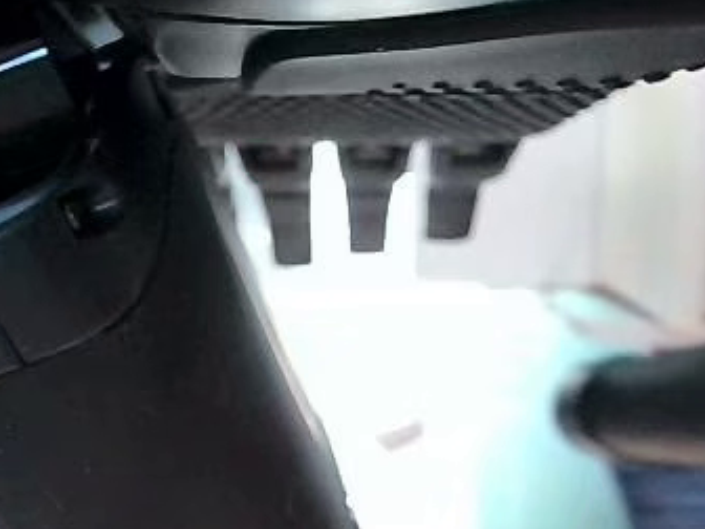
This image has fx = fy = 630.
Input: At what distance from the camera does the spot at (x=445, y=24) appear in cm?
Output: 5.7
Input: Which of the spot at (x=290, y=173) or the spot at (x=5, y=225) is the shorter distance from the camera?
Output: spot at (x=5, y=225)
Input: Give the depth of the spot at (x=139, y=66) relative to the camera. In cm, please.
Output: 6.1
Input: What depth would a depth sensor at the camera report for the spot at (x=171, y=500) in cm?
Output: 5.9
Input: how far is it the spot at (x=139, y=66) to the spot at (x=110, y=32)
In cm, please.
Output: 0.5
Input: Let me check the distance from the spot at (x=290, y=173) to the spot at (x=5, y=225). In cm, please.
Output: 8.1
